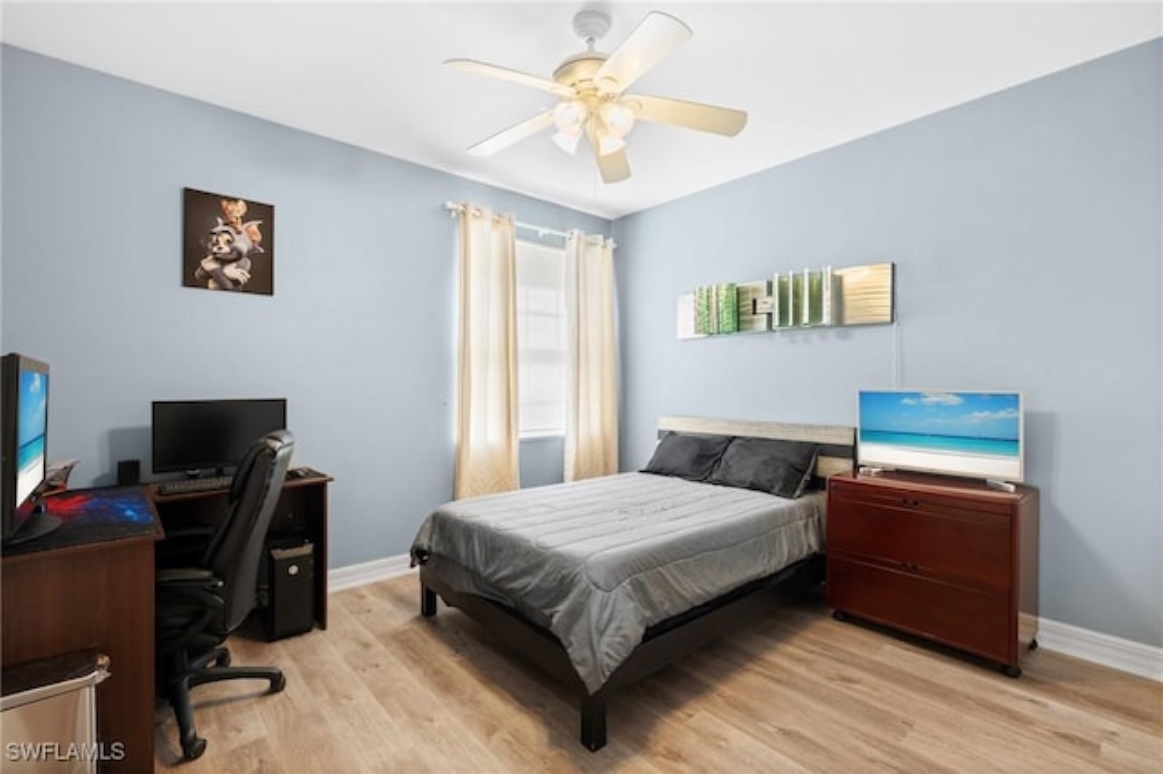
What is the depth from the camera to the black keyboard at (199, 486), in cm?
261.1
